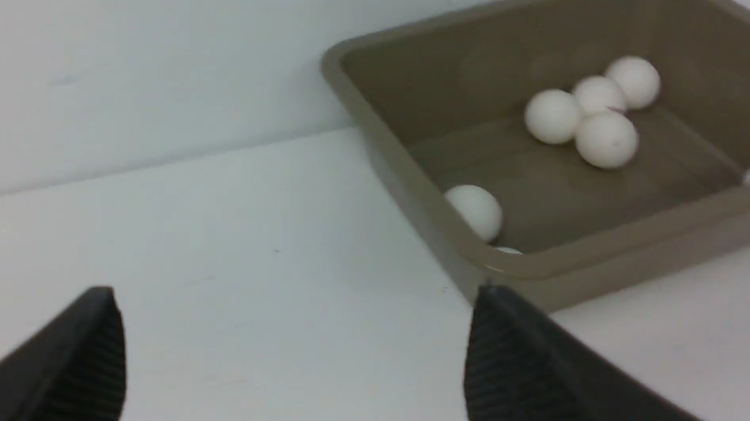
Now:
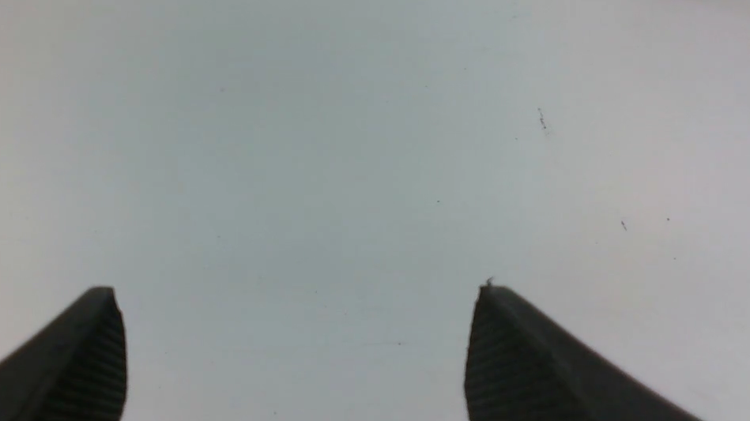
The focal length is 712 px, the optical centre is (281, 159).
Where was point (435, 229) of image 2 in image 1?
out of view
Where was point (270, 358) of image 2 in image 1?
out of view
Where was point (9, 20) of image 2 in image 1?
out of view
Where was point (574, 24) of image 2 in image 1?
[269, 326]
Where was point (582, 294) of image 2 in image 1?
out of view
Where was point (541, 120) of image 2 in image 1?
out of view
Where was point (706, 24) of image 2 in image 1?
[380, 306]
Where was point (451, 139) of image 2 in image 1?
out of view
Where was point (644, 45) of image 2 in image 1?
[331, 346]
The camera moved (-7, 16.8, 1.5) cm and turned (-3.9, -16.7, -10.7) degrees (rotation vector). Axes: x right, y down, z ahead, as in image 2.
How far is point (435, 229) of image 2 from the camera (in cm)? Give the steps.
Same point in image 1: out of view, so can't triangulate
Depth by eye ≈ 32.3 cm
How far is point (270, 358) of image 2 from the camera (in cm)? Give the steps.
Same point in image 1: out of view, so can't triangulate
Depth by eye ≈ 28.0 cm
